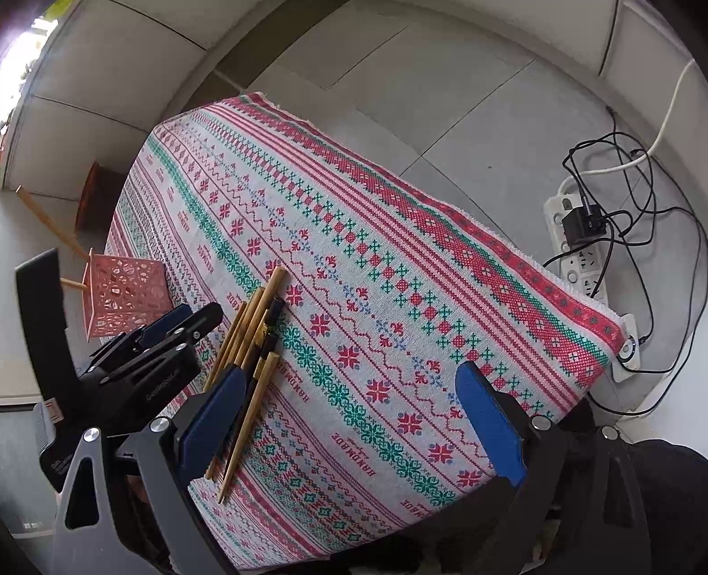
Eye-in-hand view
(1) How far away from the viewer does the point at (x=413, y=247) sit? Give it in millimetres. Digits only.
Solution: 157
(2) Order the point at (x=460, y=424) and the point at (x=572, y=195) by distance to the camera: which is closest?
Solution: point at (x=460, y=424)
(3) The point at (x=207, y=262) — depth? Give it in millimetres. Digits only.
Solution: 240
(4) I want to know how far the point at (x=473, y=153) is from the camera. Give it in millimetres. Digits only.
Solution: 385
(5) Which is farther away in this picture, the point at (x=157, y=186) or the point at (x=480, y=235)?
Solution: point at (x=157, y=186)
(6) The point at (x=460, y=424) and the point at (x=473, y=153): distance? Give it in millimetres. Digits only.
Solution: 409
